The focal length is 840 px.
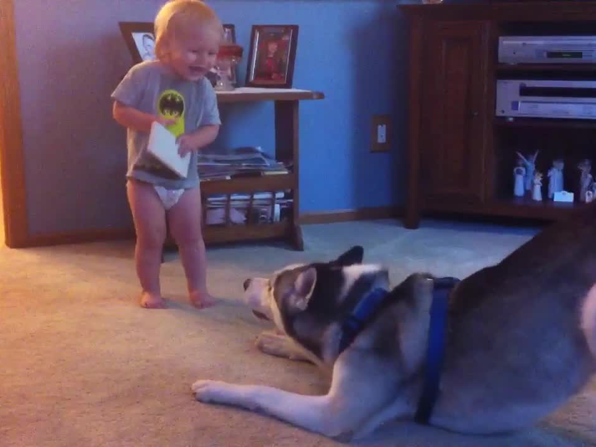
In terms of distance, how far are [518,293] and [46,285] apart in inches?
66.4

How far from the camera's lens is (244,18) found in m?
3.45

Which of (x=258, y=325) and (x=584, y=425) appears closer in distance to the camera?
(x=584, y=425)

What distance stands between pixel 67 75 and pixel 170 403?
1.80 meters

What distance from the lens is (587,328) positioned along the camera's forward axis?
4.75 ft

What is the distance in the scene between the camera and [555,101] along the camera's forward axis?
337cm

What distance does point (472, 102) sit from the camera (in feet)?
11.3

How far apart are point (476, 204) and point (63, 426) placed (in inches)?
89.1

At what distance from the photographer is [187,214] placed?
2.52 m

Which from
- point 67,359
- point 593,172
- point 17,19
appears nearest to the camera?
point 67,359

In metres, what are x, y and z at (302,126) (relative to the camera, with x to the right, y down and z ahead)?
(0.02, -0.42, 3.62)

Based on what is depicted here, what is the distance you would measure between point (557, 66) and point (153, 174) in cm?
177

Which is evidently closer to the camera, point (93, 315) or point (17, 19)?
point (93, 315)

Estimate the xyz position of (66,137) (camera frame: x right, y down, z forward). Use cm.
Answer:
(-90, -34, 323)

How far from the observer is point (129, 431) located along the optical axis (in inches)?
65.1

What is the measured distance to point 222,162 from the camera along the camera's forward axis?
314 cm

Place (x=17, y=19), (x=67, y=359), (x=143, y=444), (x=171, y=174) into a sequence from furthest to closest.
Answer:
(x=17, y=19) > (x=171, y=174) > (x=67, y=359) > (x=143, y=444)

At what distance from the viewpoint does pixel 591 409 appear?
5.91ft

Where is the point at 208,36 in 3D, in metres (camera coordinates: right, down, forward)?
(-0.25, -0.53, 2.34)

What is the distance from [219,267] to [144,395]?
1115mm

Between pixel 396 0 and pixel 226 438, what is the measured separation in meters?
2.56

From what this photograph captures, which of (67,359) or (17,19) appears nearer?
(67,359)

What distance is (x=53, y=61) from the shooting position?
3162 mm
